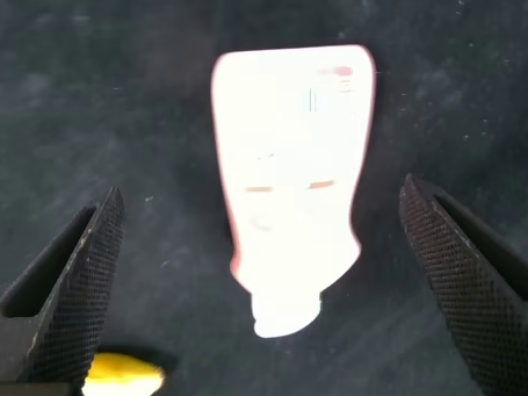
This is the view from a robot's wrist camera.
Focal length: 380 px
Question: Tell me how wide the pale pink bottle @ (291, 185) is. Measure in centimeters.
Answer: 5.0 cm

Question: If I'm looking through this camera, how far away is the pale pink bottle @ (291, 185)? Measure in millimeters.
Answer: 130 mm

